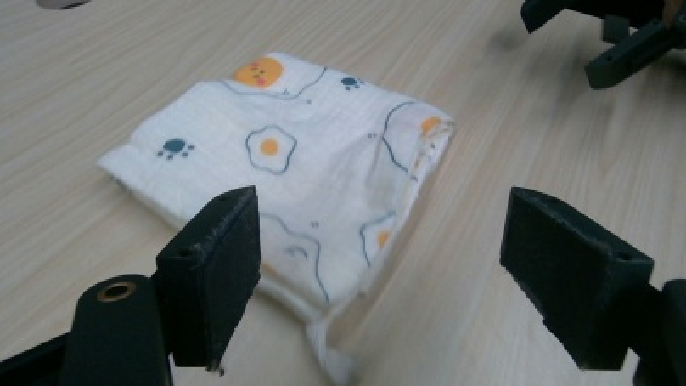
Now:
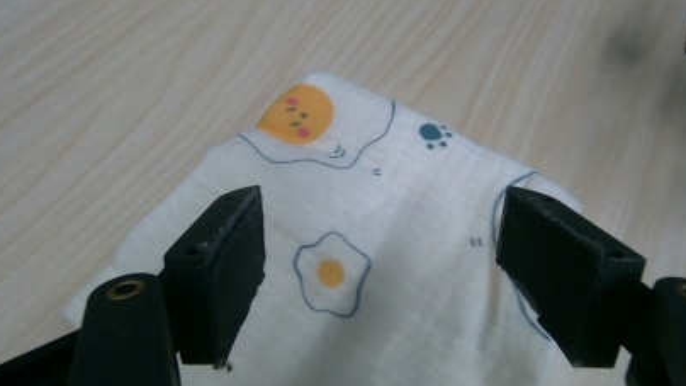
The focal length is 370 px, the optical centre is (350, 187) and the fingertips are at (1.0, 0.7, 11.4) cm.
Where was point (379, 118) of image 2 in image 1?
[314, 73]
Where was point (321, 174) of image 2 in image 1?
[271, 101]
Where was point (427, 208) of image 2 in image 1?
[341, 119]
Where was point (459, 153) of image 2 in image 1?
[367, 92]
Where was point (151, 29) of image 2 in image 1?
[166, 36]
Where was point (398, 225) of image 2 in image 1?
[320, 126]
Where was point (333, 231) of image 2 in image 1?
[274, 125]
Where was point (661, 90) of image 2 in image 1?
[528, 64]
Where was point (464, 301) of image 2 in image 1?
[356, 160]
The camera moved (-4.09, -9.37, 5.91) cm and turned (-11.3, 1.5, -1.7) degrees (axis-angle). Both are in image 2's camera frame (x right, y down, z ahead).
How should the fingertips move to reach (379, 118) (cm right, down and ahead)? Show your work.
Same point in image 1: (314, 73)
Lens distortion: small
Without the rotation = (314, 73) rotated by (11.3, -1.5, 1.7) degrees = (305, -15)
Parallax in y = -15 - 118 = -133 px
Pixels from centre = -15 - 187 = -202 px
Depth = (focal length * move down - pixels from centre * move ahead) / parallax = (370 * (-9.37) - (-202) * 5.91) / (-133) = (-3466.9 - (-1193.82)) / (-133) = -2273.08 / (-133) = 17.1 cm
Right of the camera = (x - centre x) * depth / focal length = (379 - 350) * 17.1 / 370 = 1.3 cm
Down from the camera = (y - centre y) * depth / focal length = (118 - 187) * 17.1 / 370 = -3.2 cm
Offset = (right, down, depth) - fingertips = (1.3, -3.2, 17.1) - (1.0, 0.7, 11.4) = (0.3, -3.9, 5.7) cm
If I closed now, would that point be between the fingertips? no
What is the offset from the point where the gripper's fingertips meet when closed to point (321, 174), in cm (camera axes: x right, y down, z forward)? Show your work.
Same point in image 1: (271, 101)
Lens distortion: small
Without the rotation = (271, 101) rotated by (11.3, -1.5, 1.7) degrees = (259, 16)
Parallax in y = 16 - 174 = -158 px
Pixels from centre = 16 - 187 = -171 px
Depth = (focal length * move down - pixels from centre * move ahead) / parallax = (370 * (-9.37) - (-171) * 5.91) / (-158) = (-3466.9 - (-1010.61)) / (-158) = -2456.29 / (-158) = 15.5 cm
Right of the camera = (x - centre x) * depth / focal length = (321 - 350) * 15.5 / 370 = -1.2 cm
Down from the camera = (y - centre y) * depth / focal length = (174 - 187) * 15.5 / 370 = -0.5 cm
Offset = (right, down, depth) - fingertips = (-1.2, -0.5, 15.5) - (1.0, 0.7, 11.4) = (-2.2, -1.2, 4.1) cm
If I closed now, would that point be between the fingertips? no
